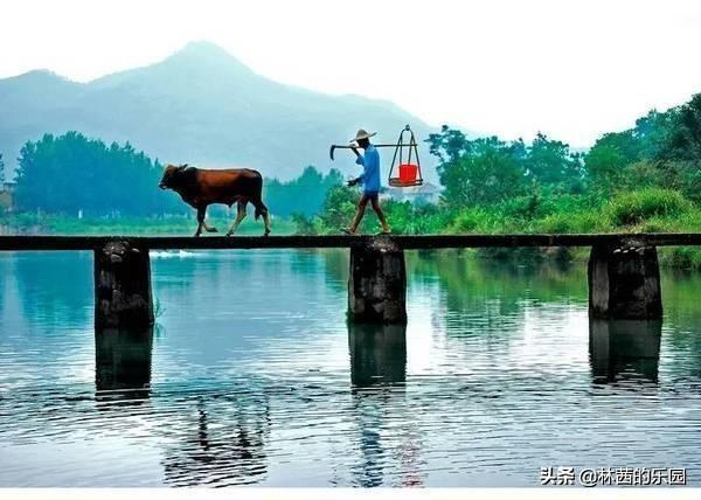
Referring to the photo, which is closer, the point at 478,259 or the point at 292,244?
the point at 292,244

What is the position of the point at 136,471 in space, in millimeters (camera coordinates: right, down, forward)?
(-1844, 1904, 13586)

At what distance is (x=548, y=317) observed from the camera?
2850 centimetres

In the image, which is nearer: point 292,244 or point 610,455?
point 610,455

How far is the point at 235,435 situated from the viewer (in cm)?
1538

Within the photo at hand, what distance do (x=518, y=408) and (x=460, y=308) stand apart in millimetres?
14234

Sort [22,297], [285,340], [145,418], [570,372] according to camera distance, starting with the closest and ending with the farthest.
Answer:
[145,418] < [570,372] < [285,340] < [22,297]

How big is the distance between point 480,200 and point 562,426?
6380cm

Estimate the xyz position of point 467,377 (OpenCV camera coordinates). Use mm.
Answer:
(1453, 1583, 19547)

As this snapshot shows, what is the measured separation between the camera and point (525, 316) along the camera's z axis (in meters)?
29.0

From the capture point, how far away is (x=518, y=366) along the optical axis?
2078 cm

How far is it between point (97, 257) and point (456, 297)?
11.9 m

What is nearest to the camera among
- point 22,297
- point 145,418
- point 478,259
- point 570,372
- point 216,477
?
point 216,477

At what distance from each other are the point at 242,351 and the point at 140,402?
5.37m

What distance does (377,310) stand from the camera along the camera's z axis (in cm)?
2522

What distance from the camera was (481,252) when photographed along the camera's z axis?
5397 centimetres

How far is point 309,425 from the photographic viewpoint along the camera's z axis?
1577 cm

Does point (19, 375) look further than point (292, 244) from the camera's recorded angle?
No

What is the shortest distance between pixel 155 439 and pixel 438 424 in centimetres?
281

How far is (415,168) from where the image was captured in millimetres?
23828

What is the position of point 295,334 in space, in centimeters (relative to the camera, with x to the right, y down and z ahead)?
(-90, 137, 2548)

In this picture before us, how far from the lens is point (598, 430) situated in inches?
600

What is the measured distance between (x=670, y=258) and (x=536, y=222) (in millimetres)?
12498
